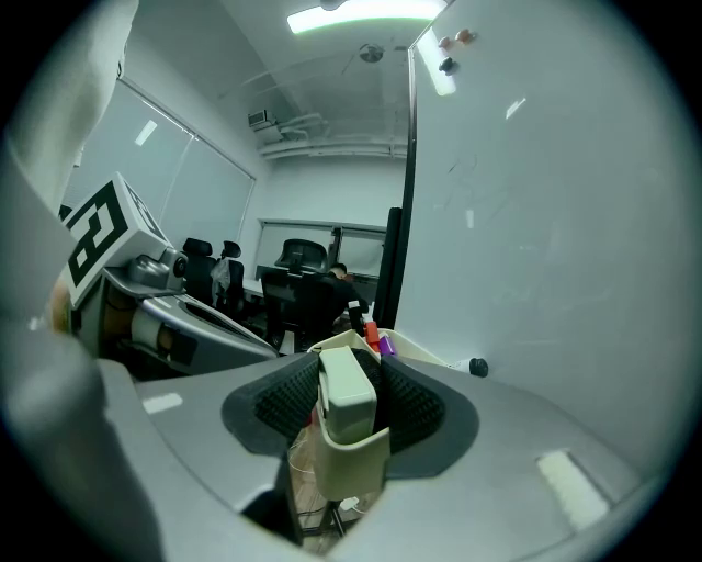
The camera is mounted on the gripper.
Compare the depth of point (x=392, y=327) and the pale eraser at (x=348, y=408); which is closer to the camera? the pale eraser at (x=348, y=408)
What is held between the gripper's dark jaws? The gripper is holding a pale, cream-coloured rectangular block.
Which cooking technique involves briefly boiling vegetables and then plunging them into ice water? The technique is called blanching.
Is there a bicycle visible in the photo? No, there is no bicycle visible in the photo.
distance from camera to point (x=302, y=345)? 1.0m
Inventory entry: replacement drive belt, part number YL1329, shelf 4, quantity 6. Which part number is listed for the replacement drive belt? The part number listed for the replacement drive belt is YL1329.
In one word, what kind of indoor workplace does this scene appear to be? Office
